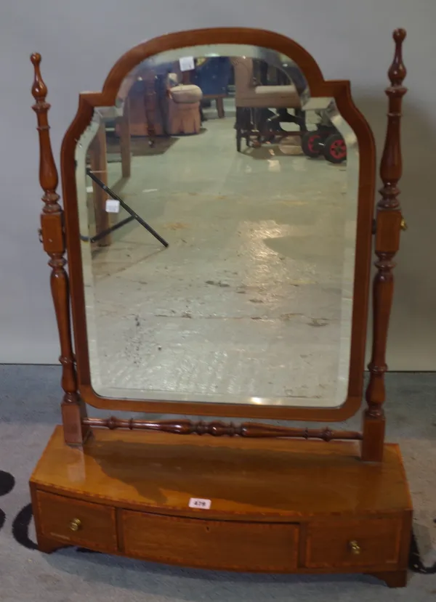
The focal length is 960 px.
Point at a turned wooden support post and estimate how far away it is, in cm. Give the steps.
Pixel: (385, 258)
Opposite edges: (370, 459), (400, 29)
Size in the image = √((400 - 370)² + (459 - 29)²) = 431 px
Physical size ≈ 56.8 cm
Depth = focal length · physical size / size in the image = 960 · 56.8 / 431 = 126.5 cm
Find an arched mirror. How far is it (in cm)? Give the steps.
Pixel: (222, 315)
Opposite edges: (209, 32), (235, 568)
Size in the image = √((235 - 209)² + (568 - 32)²) = 537 px
Physical size ≈ 74.5 cm
Depth = focal length · physical size / size in the image = 960 · 74.5 / 537 = 133.2 cm
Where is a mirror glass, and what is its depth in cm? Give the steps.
Pixel: (218, 233)
Opposite edges: (209, 47), (227, 401)
Size in the image = √((227 - 209)² + (401 - 47)²) = 354 px
Physical size ≈ 49.8 cm
Depth = focal length · physical size / size in the image = 960 · 49.8 / 354 = 135.1 cm
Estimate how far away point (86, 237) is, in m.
1.318
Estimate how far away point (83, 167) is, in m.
1.284
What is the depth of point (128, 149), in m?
1.294
